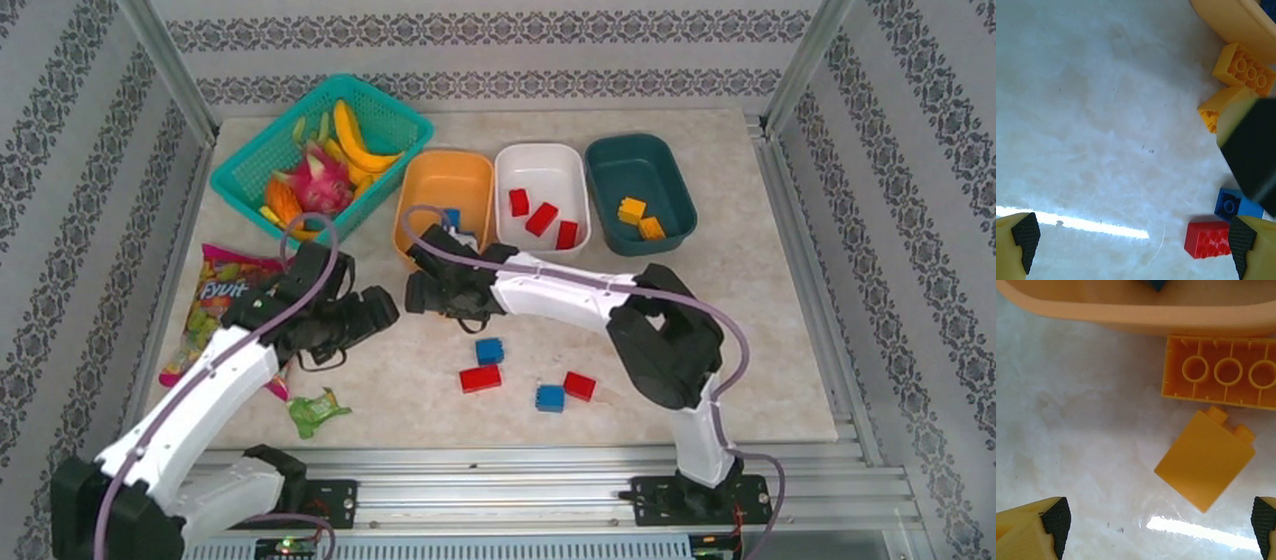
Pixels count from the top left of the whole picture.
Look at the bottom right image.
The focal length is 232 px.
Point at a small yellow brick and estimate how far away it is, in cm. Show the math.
Pixel: (1205, 459)
Opposite edges: (1181, 433), (1234, 478)
Size in the image = √((1234 - 1181)² + (478 - 433)²) = 70 px
Physical size ≈ 3.1 cm
Distance = focal length · physical size / size in the image = 232 · 3.1 / 70 = 10.3 cm
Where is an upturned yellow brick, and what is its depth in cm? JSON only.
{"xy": [1235, 373], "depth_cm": 11.6}
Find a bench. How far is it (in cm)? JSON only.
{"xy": [1060, 424], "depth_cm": 17.1}
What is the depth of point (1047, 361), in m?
0.171
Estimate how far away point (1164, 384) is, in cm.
11.9
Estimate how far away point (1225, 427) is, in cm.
11.0
